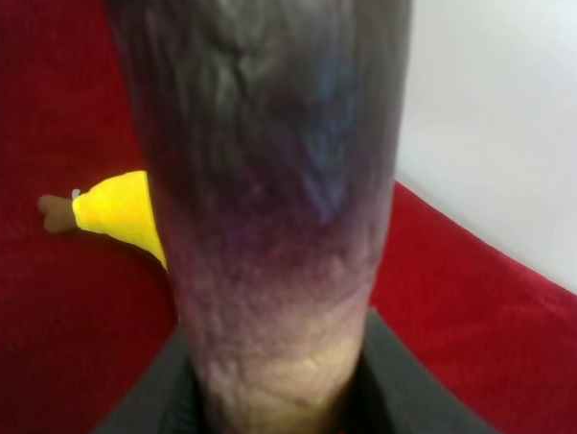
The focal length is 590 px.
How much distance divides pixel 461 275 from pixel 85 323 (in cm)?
25.6

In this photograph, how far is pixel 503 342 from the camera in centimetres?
39.8

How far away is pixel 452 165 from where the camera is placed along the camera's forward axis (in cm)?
46.7

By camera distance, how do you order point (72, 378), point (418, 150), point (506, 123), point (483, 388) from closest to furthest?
point (72, 378), point (483, 388), point (506, 123), point (418, 150)

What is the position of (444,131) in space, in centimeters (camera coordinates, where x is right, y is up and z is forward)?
(12.1, 6.7, 45.7)

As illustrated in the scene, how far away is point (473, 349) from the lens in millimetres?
391

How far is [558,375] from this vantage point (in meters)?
0.391

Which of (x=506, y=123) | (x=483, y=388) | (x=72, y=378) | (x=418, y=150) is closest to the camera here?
(x=72, y=378)

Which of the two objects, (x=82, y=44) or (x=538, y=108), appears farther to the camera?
(x=82, y=44)

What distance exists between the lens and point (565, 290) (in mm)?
434

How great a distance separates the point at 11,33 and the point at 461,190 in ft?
1.237

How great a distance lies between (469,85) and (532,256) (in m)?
0.147

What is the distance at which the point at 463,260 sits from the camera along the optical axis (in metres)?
0.431

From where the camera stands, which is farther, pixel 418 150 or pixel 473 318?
pixel 418 150

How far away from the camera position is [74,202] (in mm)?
374

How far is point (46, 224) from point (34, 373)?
0.098 meters

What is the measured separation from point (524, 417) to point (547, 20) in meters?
0.247

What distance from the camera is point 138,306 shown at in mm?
364

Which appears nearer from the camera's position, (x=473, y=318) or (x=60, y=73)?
(x=473, y=318)

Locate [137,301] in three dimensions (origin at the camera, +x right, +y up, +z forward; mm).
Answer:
(-93, -52, 366)

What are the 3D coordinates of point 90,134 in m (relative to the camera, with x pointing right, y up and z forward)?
(-0.143, 0.059, 0.432)

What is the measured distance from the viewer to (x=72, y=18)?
1.620ft

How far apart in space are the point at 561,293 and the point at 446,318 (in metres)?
0.099
